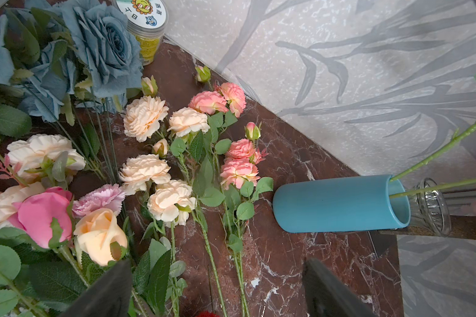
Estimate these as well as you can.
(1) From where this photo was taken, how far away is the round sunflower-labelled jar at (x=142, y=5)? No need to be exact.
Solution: 0.32 m
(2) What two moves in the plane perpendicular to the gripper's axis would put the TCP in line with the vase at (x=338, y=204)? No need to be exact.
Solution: Right 0.20 m, then down 0.13 m
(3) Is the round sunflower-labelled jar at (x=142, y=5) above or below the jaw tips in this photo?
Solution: Above
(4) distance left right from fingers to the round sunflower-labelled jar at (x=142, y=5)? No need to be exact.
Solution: Left 0.12 m
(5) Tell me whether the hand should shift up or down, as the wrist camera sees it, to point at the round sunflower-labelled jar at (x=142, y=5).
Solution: Up
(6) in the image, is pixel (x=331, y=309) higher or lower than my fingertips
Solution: Lower
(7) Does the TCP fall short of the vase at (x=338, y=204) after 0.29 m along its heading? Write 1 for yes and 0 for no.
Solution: 0
